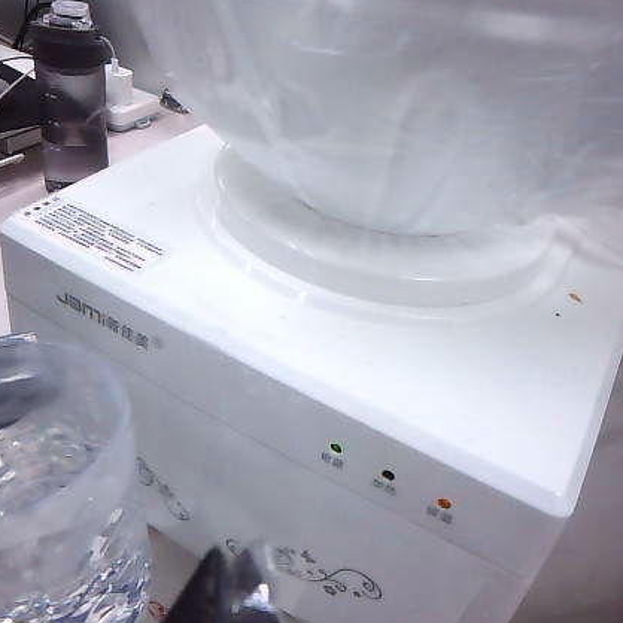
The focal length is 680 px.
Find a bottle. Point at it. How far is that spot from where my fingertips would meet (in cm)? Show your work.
Where the fingertips would meet: at (222, 556), depth ~ 9.6 cm
Bottle: at (70, 49), depth ~ 65.5 cm
Forward = object depth - fingertip depth = 65.5 - 9.6 = 55.9 cm
Right of the fingertips ~ -19.8 cm
Down from the fingertips ~ -27.1 cm
Distance = sqrt(forward**2 + right**2 + down**2) = sqrt(55.9**2 + (-19.8)**2 + (-27.1)**2) = 65.2 cm
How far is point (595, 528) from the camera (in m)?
0.60
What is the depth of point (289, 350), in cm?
29.1
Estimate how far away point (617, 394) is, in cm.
52.6
